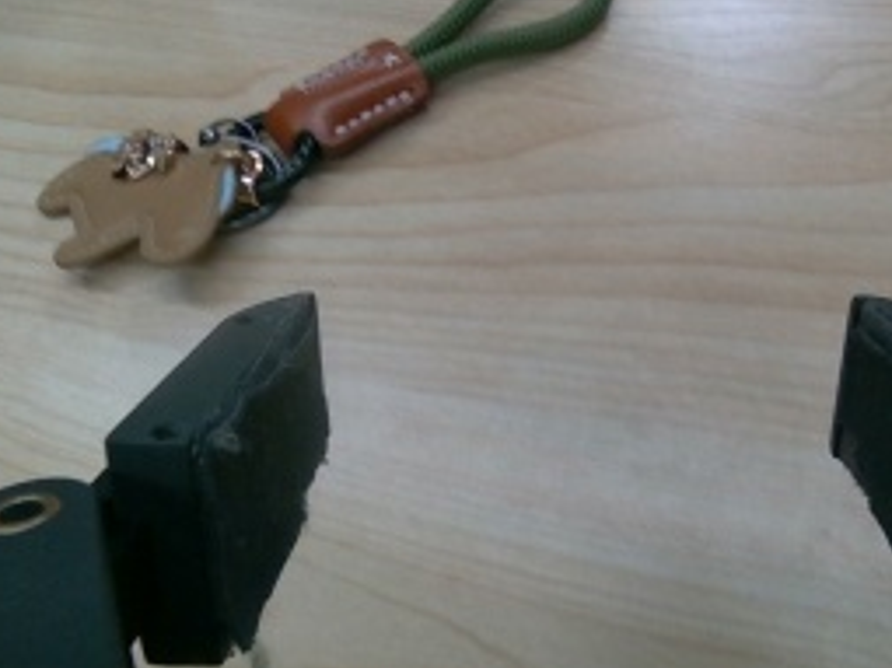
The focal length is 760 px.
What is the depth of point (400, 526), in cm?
14.5
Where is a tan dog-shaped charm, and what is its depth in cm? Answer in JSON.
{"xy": [148, 190], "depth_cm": 17.8}
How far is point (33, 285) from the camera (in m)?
0.18
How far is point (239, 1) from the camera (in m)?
0.22
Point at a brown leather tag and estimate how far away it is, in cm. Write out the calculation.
Location: (365, 96)
Edge pixels: (277, 141), (419, 66)
Span in pixels = sqrt((419 - 277)**2 + (141 - 66)**2) = 161 px
Physical span ~ 4.0 cm
Depth = focal length * physical span / span in pixels = 760 * 4.0 / 161 = 18.9 cm
